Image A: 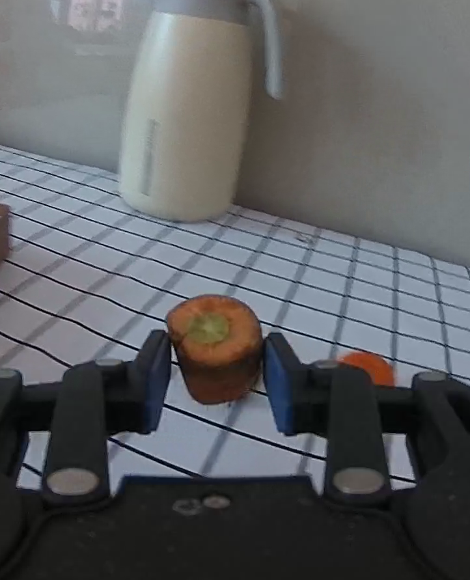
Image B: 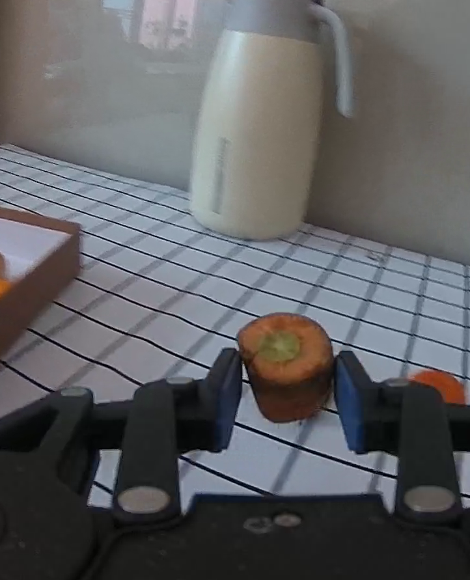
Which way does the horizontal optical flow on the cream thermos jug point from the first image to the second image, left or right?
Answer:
Right.
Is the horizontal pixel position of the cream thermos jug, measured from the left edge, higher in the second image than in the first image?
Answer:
Yes.
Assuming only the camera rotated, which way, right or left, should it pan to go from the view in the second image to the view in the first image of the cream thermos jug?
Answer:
Right.
